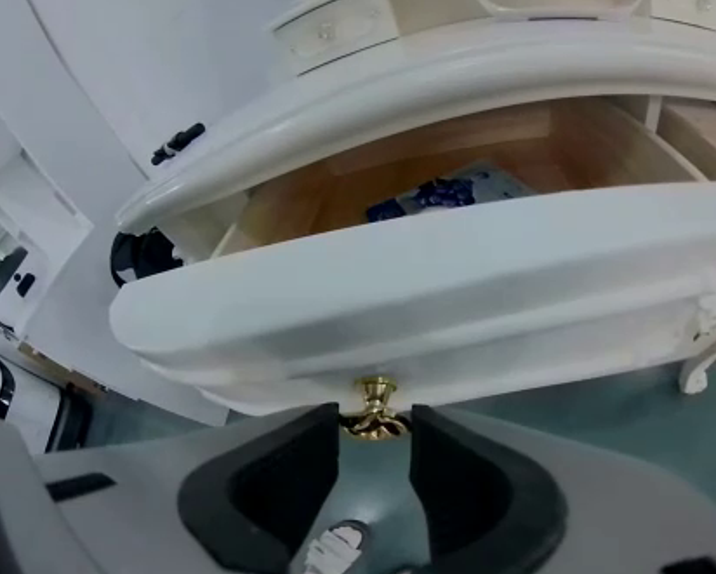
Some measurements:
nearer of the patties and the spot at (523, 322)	can't see any patties
camera-to-spot at (504, 73) distance	8.7 centimeters
the spot at (268, 287) camera depth	10.3 centimeters
